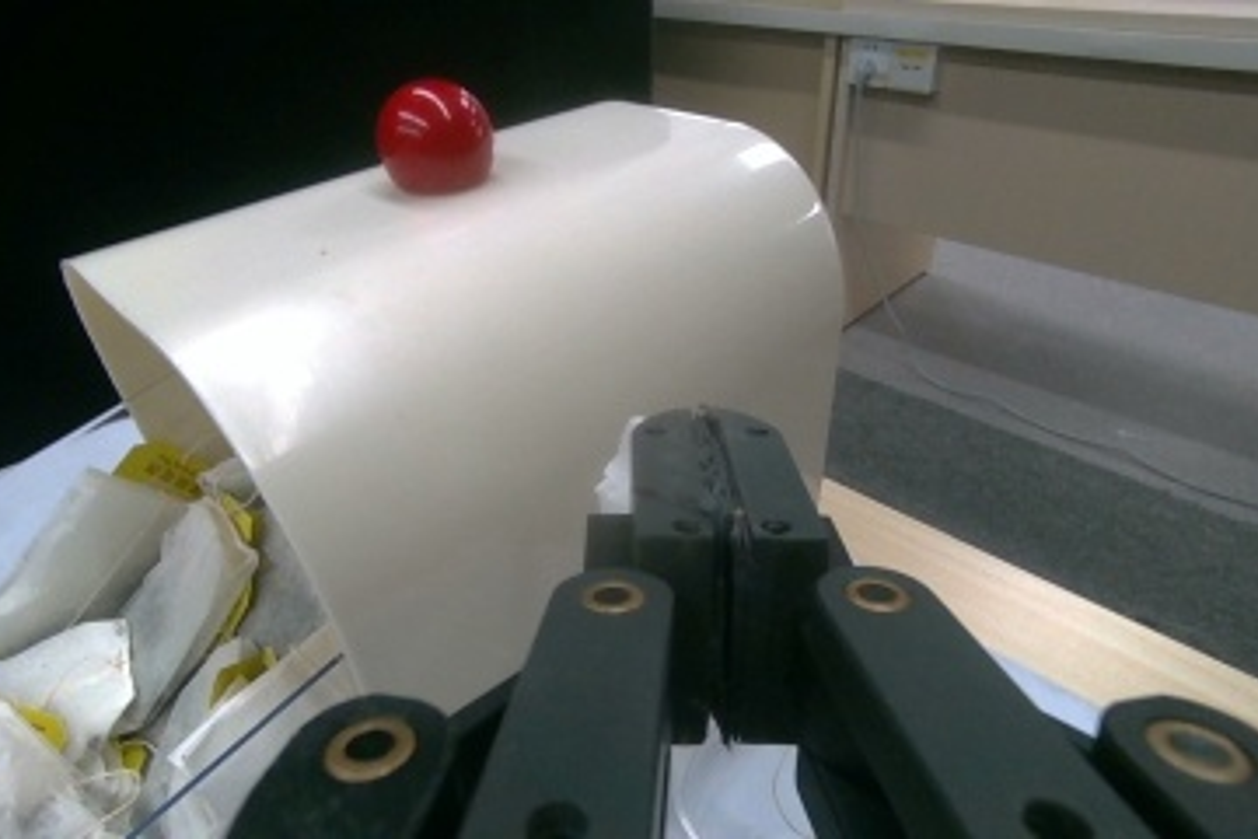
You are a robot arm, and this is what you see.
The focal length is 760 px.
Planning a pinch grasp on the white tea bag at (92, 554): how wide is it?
Approximately 0.026 m.
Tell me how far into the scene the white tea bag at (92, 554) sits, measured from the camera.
I'd say 0.193 m.
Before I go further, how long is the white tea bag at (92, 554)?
Estimated 0.049 m.
